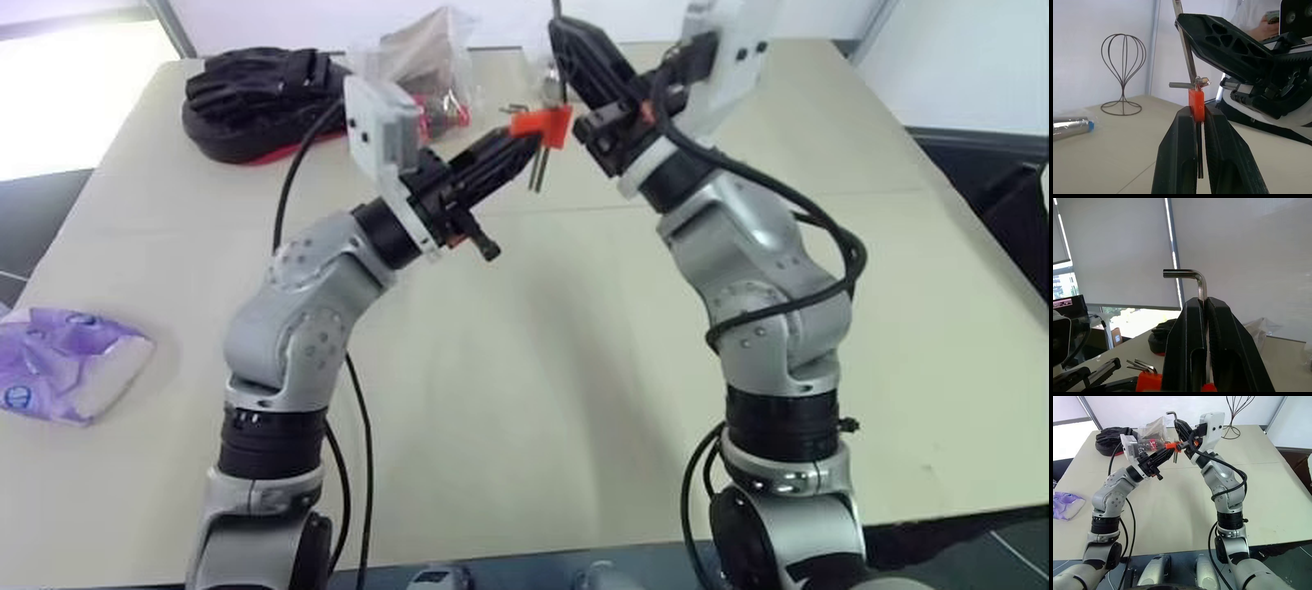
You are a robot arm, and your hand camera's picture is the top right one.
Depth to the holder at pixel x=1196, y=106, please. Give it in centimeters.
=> approx. 8.9 centimeters
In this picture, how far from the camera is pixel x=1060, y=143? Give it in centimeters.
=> approx. 37.1 centimeters
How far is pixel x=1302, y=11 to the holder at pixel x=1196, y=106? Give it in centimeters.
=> approx. 11.5 centimeters
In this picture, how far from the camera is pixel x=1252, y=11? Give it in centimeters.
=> approx. 80.0 centimeters
